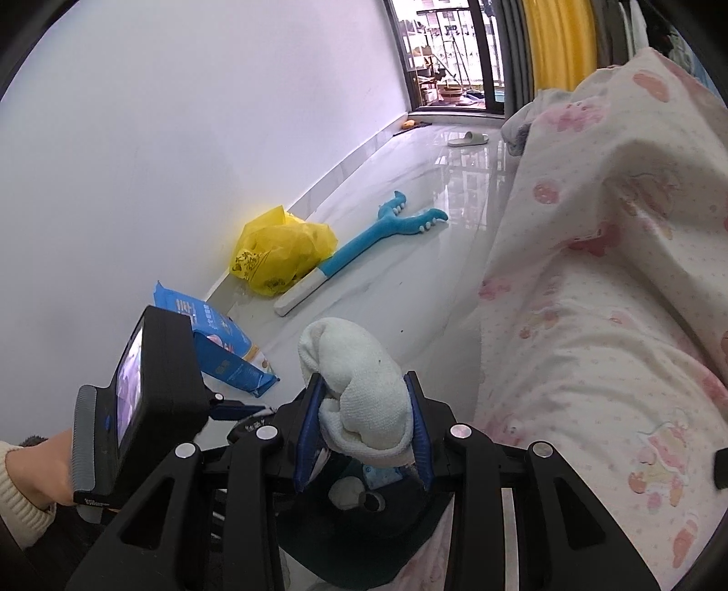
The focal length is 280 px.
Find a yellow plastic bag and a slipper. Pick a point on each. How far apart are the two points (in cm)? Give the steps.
Yellow plastic bag: at (278, 254), depth ~ 79.2 cm
Slipper: at (469, 138), depth ~ 128.6 cm
Offset across the image ~ 115.9 cm
Depth offset = 128.6 - 79.2 = 49.4 cm
Straight-line distance = sqrt(offset across the image**2 + depth offset**2) = sqrt(115.9**2 + 49.4**2) = 126.0 cm
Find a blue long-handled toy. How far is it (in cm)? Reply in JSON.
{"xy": [364, 245], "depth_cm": 89.8}
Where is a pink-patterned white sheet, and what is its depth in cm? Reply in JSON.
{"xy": [592, 318], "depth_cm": 13.9}
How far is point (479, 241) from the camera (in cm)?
81.2
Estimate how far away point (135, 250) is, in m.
0.58
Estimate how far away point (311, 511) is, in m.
0.45
